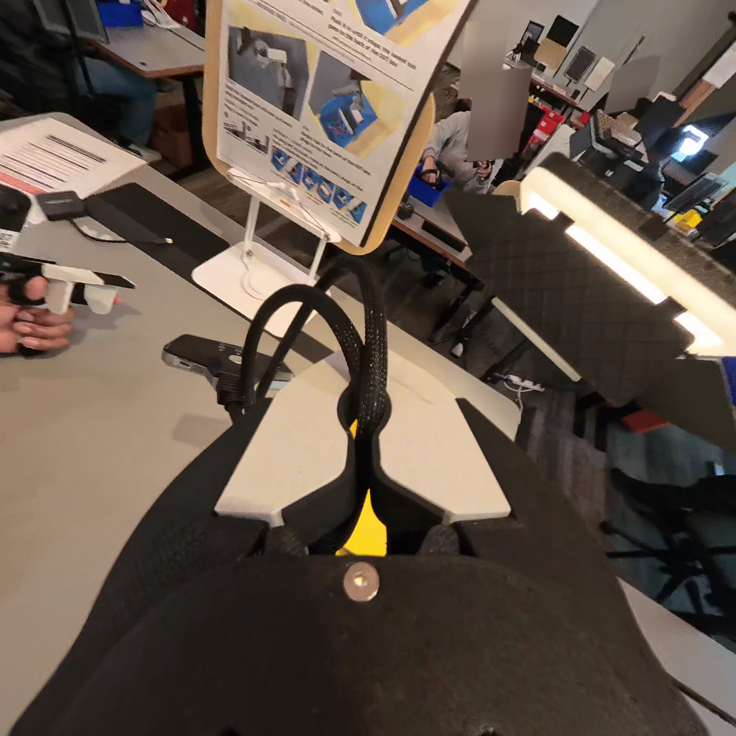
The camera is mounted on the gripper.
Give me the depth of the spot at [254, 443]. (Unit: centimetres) 8.0
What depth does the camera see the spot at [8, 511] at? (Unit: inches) 13.5
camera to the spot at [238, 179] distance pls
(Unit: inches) 19.6
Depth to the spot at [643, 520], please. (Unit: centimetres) 196.0
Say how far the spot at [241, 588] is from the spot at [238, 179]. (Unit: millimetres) 593
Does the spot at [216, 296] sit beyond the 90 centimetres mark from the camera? No
